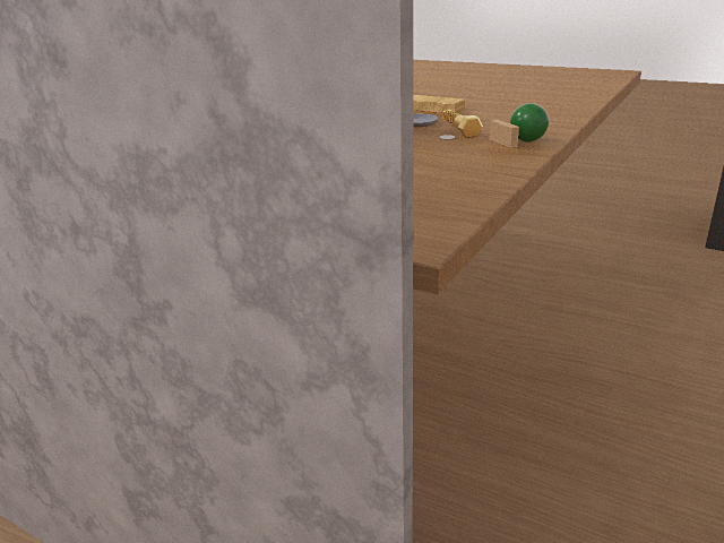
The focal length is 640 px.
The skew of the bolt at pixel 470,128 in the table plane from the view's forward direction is 16°.
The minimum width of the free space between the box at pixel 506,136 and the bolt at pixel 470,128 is 2 centimeters.
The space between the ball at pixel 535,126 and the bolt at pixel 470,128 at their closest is 5 centimeters.
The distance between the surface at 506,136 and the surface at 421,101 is 27 centimeters.
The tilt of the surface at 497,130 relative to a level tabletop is 89°.
